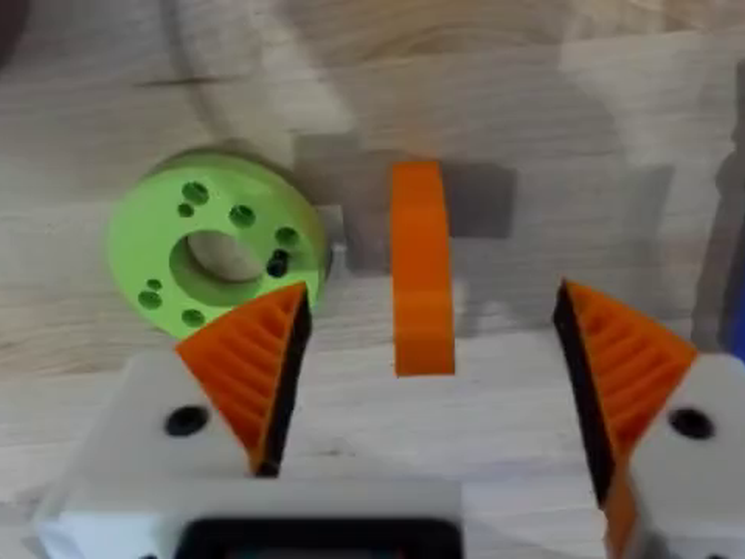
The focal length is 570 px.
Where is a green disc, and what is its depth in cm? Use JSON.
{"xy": [216, 193], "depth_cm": 21.9}
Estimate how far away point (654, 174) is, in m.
0.24
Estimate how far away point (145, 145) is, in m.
0.23
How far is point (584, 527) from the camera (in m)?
0.38
